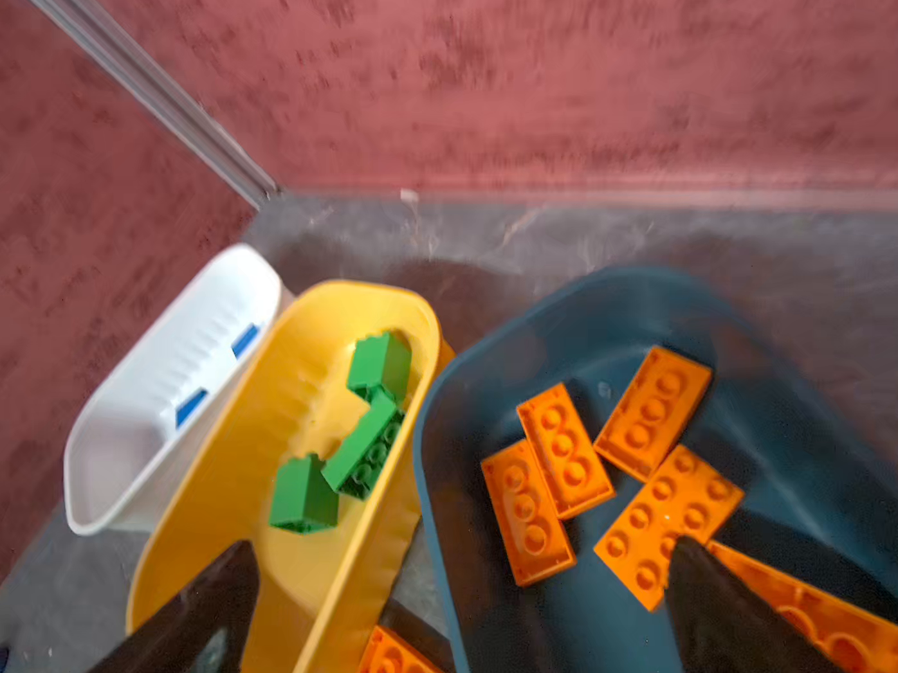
(1) Between the green brick @ (306, 502) and the image centre, which has the smaller pixel x-coordinate, the object or the centre?
Solution: The object
(2) Knock the green brick @ (306, 502) into the orange brick @ (538, 550): which way does the orange brick @ (538, 550) go on camera, left or right?
Solution: Right
